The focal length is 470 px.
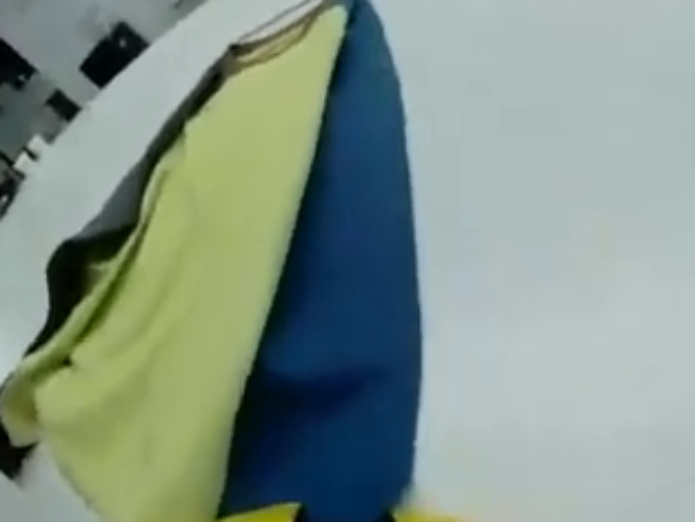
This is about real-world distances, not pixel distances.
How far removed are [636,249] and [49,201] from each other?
0.886 metres

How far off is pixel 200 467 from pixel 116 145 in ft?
1.902

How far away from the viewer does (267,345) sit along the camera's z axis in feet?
0.543

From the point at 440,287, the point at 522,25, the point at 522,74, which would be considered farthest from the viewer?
the point at 522,25

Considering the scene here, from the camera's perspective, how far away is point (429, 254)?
164 mm

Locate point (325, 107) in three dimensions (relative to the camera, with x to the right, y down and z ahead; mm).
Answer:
(-12, -84, 248)

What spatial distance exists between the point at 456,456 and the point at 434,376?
2.6 cm

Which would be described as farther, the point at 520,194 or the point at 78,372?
the point at 78,372

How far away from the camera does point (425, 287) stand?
158 millimetres

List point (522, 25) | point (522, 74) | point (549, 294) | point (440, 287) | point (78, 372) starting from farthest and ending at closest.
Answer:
point (78, 372) → point (522, 25) → point (522, 74) → point (440, 287) → point (549, 294)

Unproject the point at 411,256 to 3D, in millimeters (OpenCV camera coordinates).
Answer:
(23, -2, 167)

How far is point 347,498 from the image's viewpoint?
4.80 inches

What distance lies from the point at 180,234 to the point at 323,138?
10.8cm

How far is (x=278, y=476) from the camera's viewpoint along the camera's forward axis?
0.136m

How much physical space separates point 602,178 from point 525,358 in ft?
0.224

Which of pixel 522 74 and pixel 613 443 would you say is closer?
pixel 613 443

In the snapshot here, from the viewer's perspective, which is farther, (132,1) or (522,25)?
(132,1)

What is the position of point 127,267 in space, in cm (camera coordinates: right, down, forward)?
(-15.0, 0.2, 29.7)

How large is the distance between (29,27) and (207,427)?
3.609 m

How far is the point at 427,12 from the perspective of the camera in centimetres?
28.6

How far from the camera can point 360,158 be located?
0.685ft

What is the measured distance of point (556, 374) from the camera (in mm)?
115

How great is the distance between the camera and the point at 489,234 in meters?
0.154
